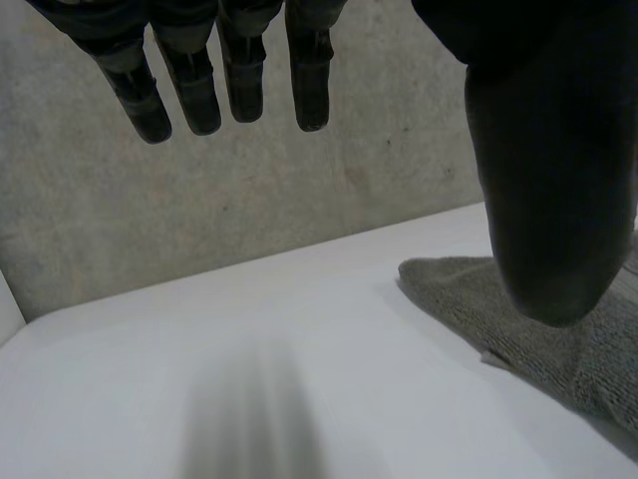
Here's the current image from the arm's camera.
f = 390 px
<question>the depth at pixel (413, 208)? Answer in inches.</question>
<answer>29.4 inches</answer>
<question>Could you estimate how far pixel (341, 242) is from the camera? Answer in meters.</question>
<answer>0.696 meters</answer>
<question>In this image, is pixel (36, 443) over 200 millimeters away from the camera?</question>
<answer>Yes</answer>
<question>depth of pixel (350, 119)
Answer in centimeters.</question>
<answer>67.8 centimeters</answer>
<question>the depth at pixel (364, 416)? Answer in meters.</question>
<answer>0.293 meters</answer>
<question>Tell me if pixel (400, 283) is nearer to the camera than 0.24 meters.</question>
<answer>No</answer>
